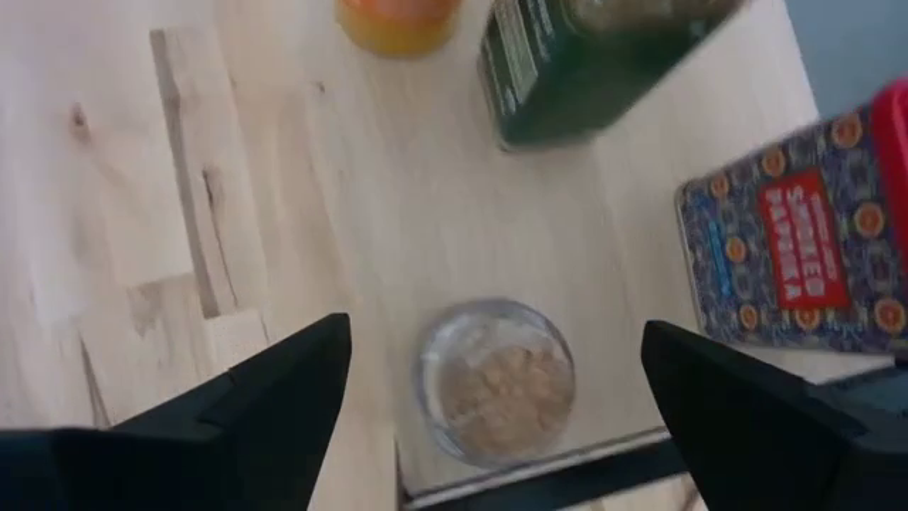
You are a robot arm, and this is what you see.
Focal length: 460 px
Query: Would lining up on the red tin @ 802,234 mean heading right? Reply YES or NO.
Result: YES
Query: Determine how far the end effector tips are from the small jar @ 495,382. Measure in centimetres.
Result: around 1.2 centimetres
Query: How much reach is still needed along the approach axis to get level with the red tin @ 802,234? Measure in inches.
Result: around 1.0 inches
